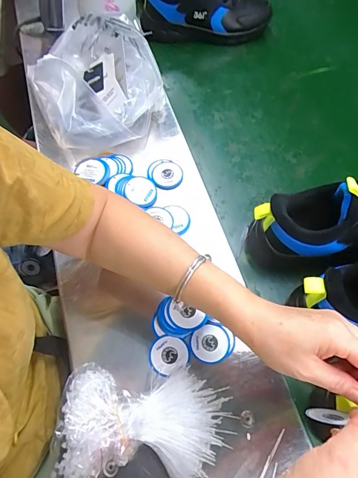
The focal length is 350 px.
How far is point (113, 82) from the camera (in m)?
0.523
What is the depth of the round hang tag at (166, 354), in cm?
42.7
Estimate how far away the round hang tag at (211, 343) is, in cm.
43.5
